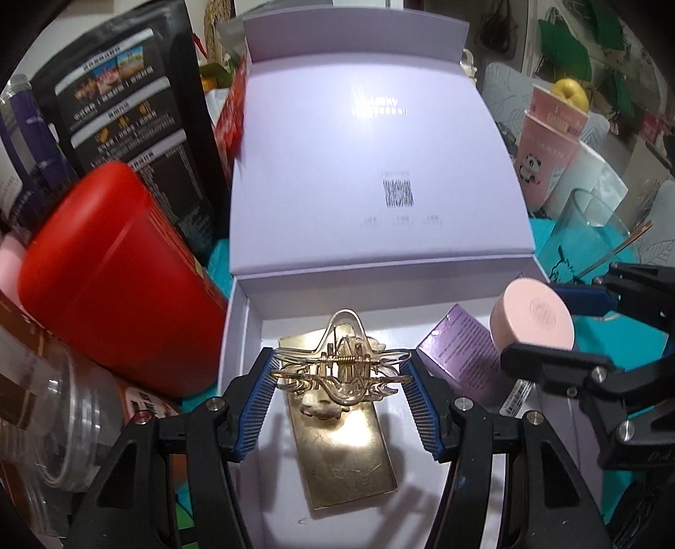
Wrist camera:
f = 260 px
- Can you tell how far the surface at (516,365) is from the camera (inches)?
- It's about 3.5 in away.
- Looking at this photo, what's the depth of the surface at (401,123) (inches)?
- It's about 6.5 in away.
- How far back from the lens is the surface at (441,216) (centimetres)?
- Roughly 15.7 cm.
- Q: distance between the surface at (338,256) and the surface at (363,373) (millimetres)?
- Approximately 76 mm.
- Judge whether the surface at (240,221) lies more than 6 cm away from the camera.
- Yes
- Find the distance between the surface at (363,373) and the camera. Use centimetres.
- The camera is 10.1 cm from the surface at (363,373).
